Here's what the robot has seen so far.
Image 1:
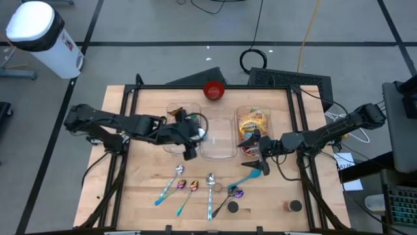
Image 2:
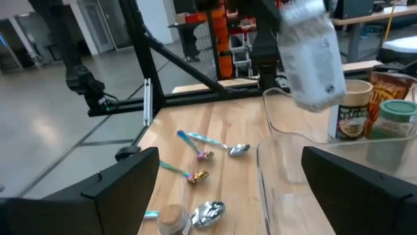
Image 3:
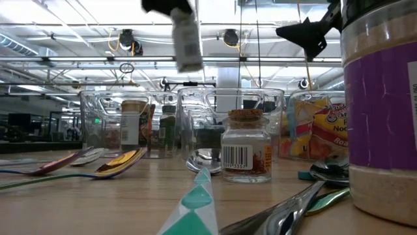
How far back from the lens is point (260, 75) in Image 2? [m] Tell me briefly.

I'd estimate 0.636 metres.

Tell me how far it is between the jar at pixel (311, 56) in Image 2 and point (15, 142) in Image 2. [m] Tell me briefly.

Roughly 3.516 metres.

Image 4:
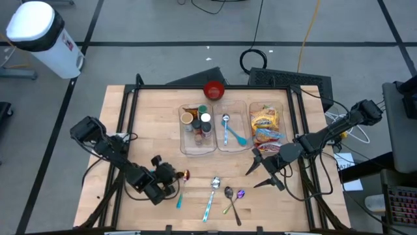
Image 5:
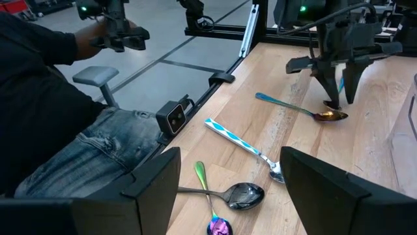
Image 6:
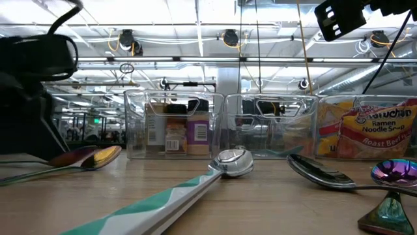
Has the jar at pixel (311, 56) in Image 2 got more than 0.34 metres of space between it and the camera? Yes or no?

no

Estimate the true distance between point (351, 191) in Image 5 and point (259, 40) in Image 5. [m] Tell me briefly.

That's roughly 0.649 metres.

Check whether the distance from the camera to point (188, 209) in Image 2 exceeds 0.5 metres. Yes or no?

no

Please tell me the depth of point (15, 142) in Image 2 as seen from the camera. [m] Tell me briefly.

2.615 metres or so.

